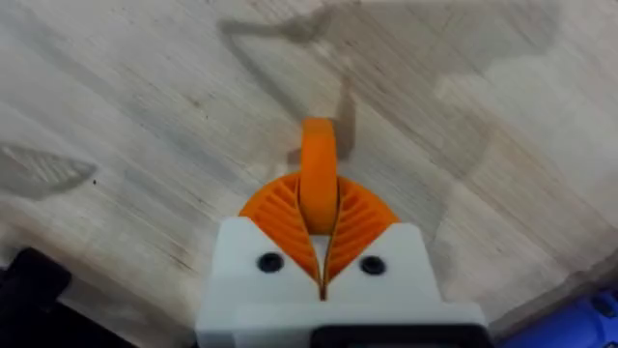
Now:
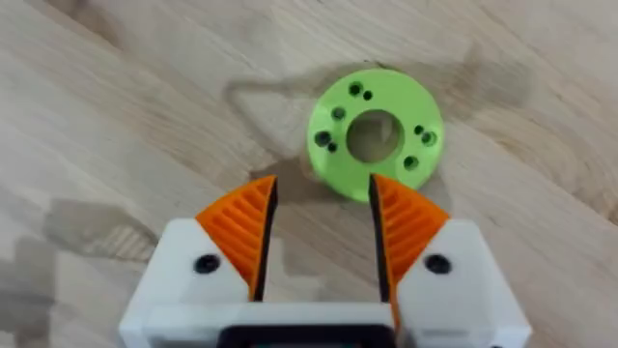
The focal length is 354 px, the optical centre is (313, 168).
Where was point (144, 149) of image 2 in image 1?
out of view
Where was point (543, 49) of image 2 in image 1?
out of view
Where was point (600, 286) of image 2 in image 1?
[586, 92]
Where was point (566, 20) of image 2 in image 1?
out of view
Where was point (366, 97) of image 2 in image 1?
out of view
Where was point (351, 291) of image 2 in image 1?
[305, 74]
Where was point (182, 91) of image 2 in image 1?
out of view
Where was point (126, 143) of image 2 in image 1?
out of view
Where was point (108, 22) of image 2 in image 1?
out of view
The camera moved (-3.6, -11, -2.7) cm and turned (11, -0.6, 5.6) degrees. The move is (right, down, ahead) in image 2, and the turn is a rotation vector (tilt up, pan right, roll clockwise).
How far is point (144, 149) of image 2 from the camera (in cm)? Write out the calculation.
In image 1: out of view, so can't triangulate
Estimated depth ~ 26.0 cm
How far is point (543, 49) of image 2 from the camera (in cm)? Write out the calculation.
In image 1: out of view, so can't triangulate
Estimated depth ~ 23.8 cm
